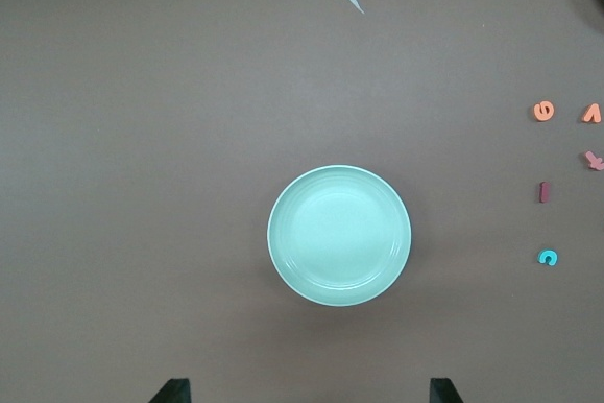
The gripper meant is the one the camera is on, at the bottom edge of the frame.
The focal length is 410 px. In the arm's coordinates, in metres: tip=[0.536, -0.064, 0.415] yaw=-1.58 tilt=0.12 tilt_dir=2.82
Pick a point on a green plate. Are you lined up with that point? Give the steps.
Green plate: at (339, 223)
Spot straight below the gripper: (340, 219)
Gap right in the image ≈ -0.001 m
Gap up in the image ≈ -0.007 m
Image right, in the arm's axes = (cos(yaw), sin(yaw)) = (cos(-1.58), sin(-1.58)) = (-0.009, -1.000)
Image up, in the arm's axes = (-sin(yaw), cos(yaw)) = (1.000, -0.009)
Move = gap right × image right + gap up × image up = -0.001 × (-0.009, -1.000) + (-0.007) × (1.000, -0.009) = (-0.007, 0.001) m
Goal = tip + move = (0.536, -0.064) + (-0.007, 0.001) = (0.529, -0.063) m
Distance to move = √((-0.007)² + 0.001²) = 0.007 m
Lined up (within 0.02 m)? 0.007 < 0.02, so yes
